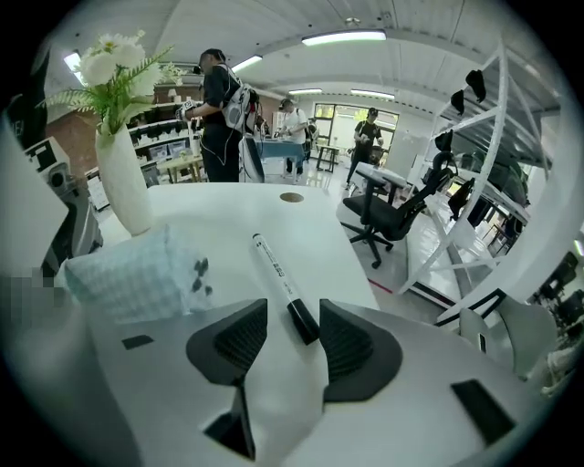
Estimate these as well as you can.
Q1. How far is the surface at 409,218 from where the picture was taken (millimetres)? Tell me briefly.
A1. The camera sees the surface at 409,218 at a depth of 850 mm.

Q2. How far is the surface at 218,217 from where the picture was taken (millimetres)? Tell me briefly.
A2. The depth of the surface at 218,217 is 235 mm.

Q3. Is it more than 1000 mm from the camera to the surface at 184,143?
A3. yes

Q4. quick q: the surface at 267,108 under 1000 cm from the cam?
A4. yes

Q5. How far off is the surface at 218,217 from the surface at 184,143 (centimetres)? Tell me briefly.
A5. Measured point to point, the surface at 184,143 and the surface at 218,217 are 382.8 cm apart.

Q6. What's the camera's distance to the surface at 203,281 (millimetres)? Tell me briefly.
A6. Measured from the camera, the surface at 203,281 is 134 mm away.

